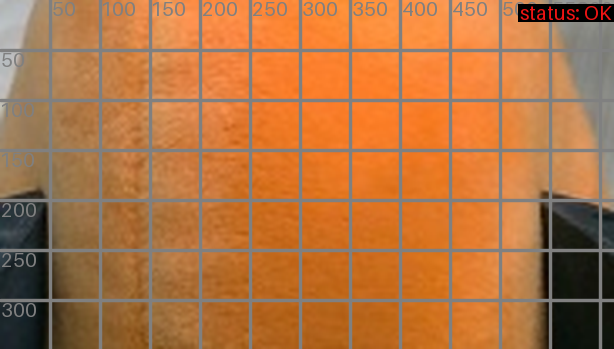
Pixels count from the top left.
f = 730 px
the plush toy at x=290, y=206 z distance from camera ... 7 centimetres
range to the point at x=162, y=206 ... 7 centimetres
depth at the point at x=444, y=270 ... 8 centimetres
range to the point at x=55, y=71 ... 8 centimetres
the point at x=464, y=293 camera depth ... 8 centimetres
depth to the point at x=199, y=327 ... 7 centimetres
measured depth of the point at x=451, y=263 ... 8 centimetres
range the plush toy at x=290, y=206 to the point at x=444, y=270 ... 2 centimetres
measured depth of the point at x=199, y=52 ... 8 centimetres
